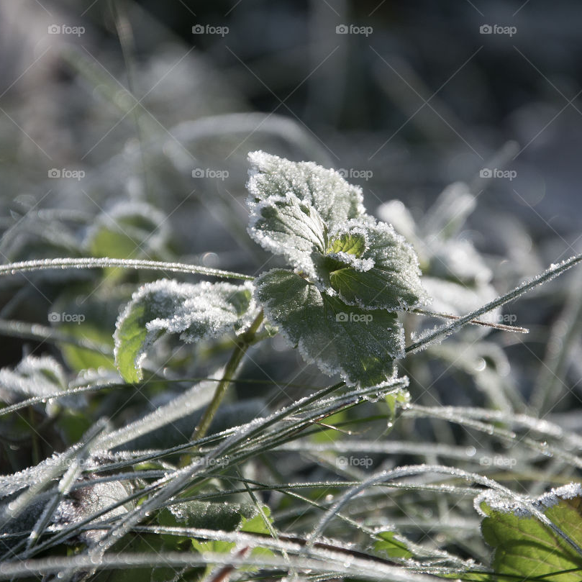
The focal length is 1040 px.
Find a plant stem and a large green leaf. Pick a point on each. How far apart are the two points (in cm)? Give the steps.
Plant stem: pixel (224, 383), depth ≈ 22.4 cm
Large green leaf: pixel (332, 328), depth ≈ 20.6 cm
Offset in the image plane ≈ 2.6 cm
Depth offset = 22.4 − 20.6 = 1.8 cm
Total distance = √(offset in the image plane² + depth offset²) = √(2.6² + 1.8²) = 3.2 cm
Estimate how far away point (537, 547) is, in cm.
21.0
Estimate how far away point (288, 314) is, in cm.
20.2
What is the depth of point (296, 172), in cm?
21.7
